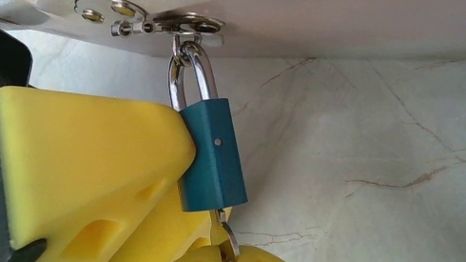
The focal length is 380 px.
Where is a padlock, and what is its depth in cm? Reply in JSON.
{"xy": [212, 185], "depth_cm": 8.4}
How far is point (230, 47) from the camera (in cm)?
13.2
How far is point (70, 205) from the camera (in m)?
0.062
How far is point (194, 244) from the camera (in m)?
0.110
